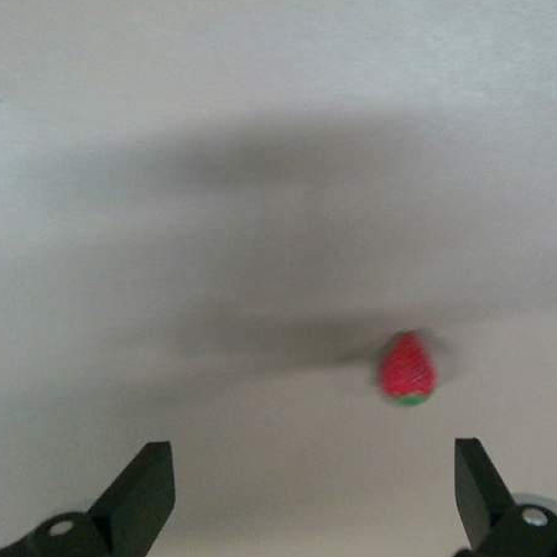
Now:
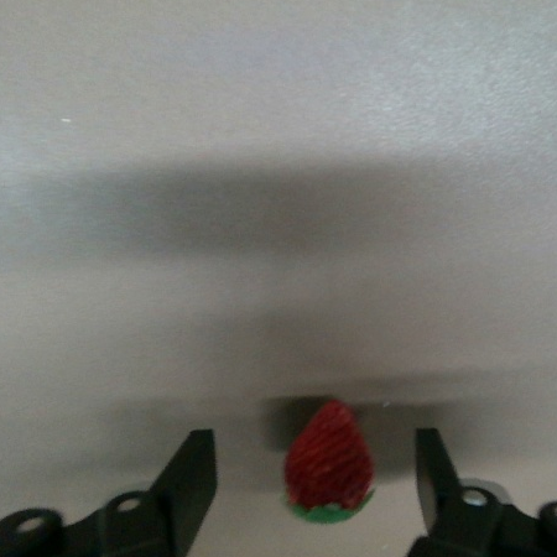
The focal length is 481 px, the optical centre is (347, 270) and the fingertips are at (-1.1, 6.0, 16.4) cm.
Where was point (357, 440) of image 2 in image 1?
[424, 360]
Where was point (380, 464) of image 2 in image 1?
[440, 372]
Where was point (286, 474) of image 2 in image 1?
[378, 377]
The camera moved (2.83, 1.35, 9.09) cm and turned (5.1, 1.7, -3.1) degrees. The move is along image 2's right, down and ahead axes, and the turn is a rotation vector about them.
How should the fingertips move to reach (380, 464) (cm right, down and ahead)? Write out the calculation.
In image 1: (440, 372)
Lens distortion: small
Without the rotation = (440, 372) rotated by (-5.1, -1.7, 3.1) degrees = (420, 422)
Shift in y = 422 - 464 = -42 px
Pixels from centre = 422 - 270 = 152 px
Depth = (focal length × move down - pixels from centre × move ahead) / shift = (481 × 1.35 - 152 × 9.09) / (-42) = (649.35 - 1381.68) / (-42) = -732.33 / (-42) = 17.4 cm
Right of the camera = (x - centre x) × depth / focal length = (380 - 347) × 17.4 / 481 = 1.2 cm
Down from the camera = (y - centre y) × depth / focal length = (464 - 270) × 17.4 / 481 = 7.0 cm
Offset = (right, down, depth) - fingertips = (1.2, 7.0, 17.4) - (-1.1, 6.0, 16.4) = (2.3, 1.0, 1.0) cm
Between the fingers? maybe
